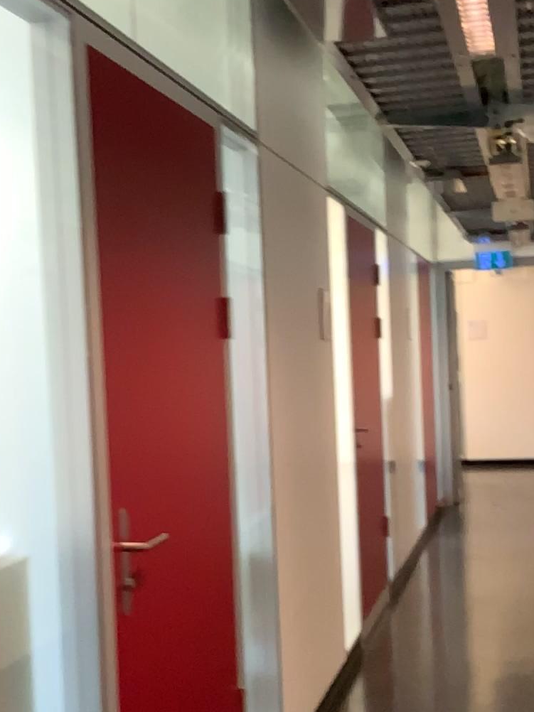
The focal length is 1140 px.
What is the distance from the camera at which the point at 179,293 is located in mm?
2956

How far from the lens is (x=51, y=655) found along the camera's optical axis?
7.51 feet

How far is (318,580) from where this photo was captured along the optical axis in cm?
444

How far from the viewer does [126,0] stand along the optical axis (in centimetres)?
384

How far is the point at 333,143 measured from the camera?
493 centimetres

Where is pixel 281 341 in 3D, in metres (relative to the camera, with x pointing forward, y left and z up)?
(4.14, -0.05, 0.05)

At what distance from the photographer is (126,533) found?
99.1 inches

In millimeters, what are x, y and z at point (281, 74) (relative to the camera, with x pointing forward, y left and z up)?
(4360, -53, 1062)

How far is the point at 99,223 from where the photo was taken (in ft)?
7.95

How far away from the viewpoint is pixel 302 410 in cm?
436

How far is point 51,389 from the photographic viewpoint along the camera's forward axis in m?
2.31

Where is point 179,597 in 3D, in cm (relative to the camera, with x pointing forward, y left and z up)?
(288, 22, -61)
